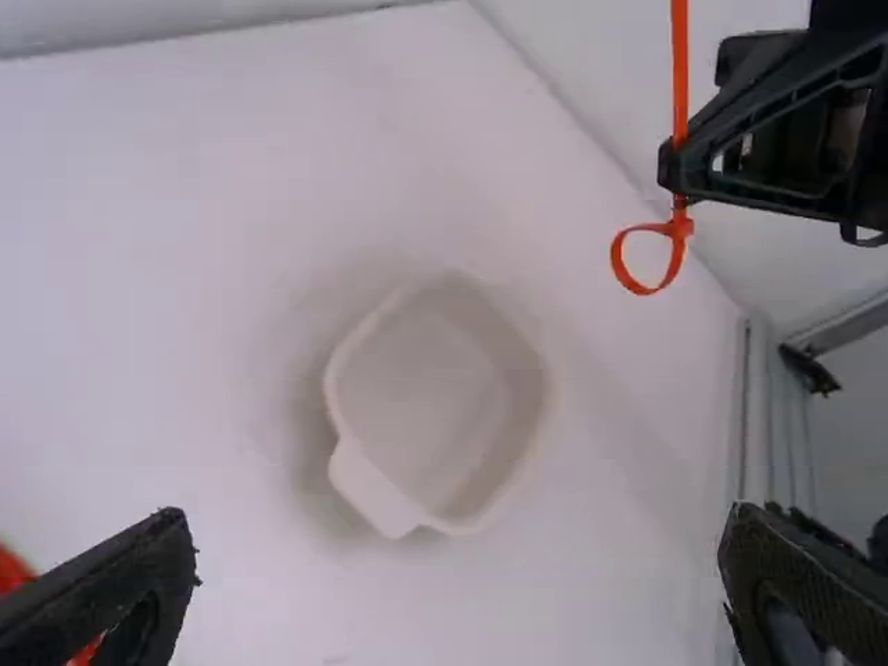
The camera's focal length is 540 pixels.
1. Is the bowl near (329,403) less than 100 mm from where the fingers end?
Nope.
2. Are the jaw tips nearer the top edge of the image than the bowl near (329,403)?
Nope.
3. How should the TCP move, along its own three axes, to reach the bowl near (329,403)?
Left 70 mm, down 90 mm, forward 182 mm.
